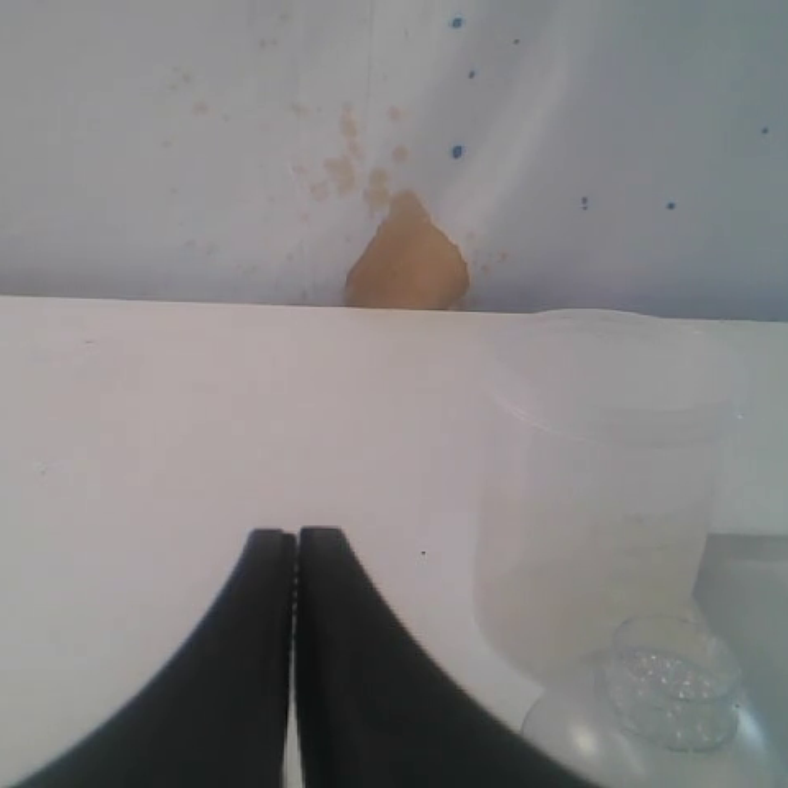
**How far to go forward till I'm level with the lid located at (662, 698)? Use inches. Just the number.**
4.6

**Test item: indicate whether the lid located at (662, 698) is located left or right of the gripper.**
right

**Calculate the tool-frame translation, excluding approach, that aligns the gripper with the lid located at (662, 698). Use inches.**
right: 5.0; down: 5.2

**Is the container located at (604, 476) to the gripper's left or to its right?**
right

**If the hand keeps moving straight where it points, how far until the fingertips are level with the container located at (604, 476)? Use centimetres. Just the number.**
15.9

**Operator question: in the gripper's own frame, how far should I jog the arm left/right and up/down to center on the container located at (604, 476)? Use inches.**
right: 4.5; down: 2.8

